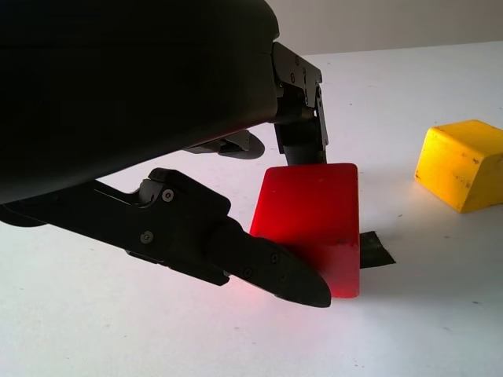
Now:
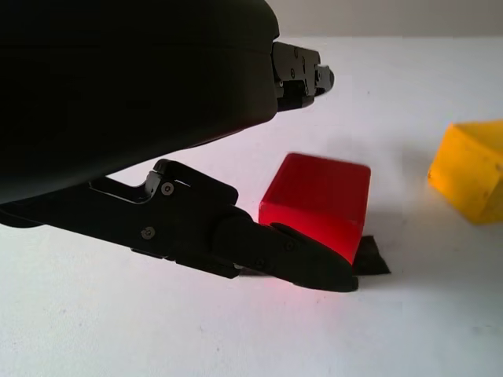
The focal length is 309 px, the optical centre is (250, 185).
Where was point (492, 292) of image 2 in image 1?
[484, 270]
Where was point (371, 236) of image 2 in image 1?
[372, 232]
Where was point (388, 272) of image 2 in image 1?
[393, 262]
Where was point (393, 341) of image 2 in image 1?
[405, 320]
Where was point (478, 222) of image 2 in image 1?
[464, 211]
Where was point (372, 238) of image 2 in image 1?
[374, 233]
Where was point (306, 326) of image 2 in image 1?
[328, 315]
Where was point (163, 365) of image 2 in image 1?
[204, 363]
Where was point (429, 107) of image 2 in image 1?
[408, 114]
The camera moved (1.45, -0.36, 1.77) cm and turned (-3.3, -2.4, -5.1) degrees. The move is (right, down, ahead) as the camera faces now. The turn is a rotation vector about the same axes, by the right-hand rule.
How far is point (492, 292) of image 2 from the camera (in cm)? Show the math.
In image 1: (484, 270)
Lens distortion: small
Without the rotation = (484, 270) rotated by (3.3, 2.4, 5.1) degrees = (493, 275)
Shift in y = 275 - 292 = -17 px
Pixels from centre = 275 - 185 = 90 px
Depth = (focal length * move down - pixels from centre * move ahead) / shift = (309 * (-0.36) - 90 * 1.77) / (-17) = (-111.24 - 159.3) / (-17) = -270.54 / (-17) = 15.9 cm
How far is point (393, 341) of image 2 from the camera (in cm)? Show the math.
In image 1: (405, 320)
Lens distortion: small
Without the rotation = (405, 320) rotated by (3.3, 2.4, 5.1) degrees = (406, 316)
Shift in y = 316 - 341 = -25 px
Pixels from centre = 316 - 185 = 131 px
Depth = (focal length * move down - pixels from centre * move ahead) / shift = (309 * (-0.36) - 131 * 1.77) / (-25) = (-111.24 - 231.87) / (-25) = -343.11 / (-25) = 13.7 cm
